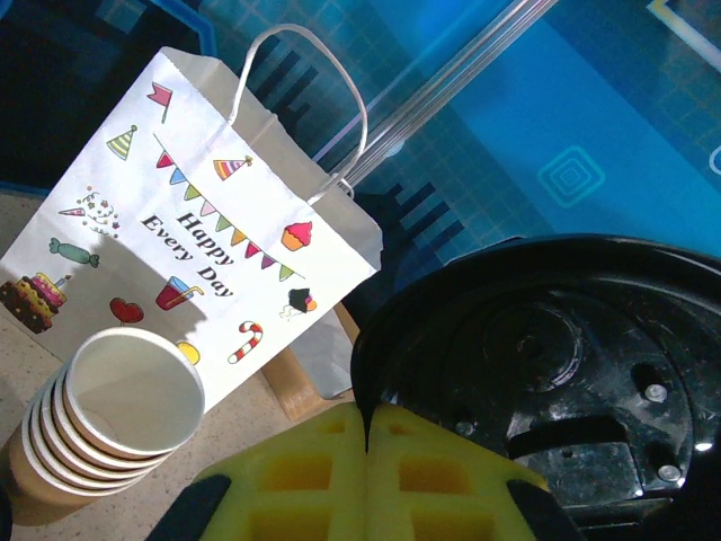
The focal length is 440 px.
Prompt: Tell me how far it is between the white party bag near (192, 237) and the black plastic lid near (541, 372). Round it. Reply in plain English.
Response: Straight line: 11 inches.

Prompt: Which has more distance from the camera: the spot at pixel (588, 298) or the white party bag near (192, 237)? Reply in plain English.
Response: I'd go with the white party bag near (192, 237).

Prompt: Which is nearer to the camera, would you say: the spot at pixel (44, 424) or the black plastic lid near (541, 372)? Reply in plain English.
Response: The black plastic lid near (541, 372) is nearer.

